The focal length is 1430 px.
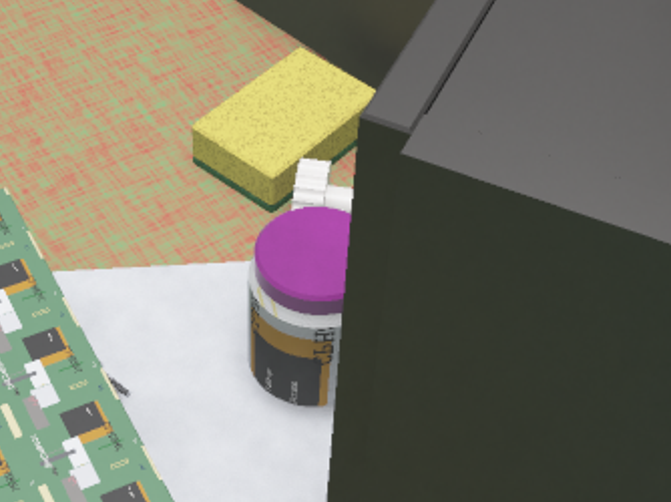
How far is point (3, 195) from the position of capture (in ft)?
2.716

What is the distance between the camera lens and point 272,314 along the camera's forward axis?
0.742 m

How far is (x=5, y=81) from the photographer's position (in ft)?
3.179

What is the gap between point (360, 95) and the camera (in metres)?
0.926

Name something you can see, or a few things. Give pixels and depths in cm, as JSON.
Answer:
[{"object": "sponge", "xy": [280, 127], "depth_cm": 90.2}, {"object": "jar", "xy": [298, 304], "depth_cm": 73.0}]

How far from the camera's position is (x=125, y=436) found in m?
0.719

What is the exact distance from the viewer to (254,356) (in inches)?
30.95

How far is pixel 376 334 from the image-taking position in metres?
0.410
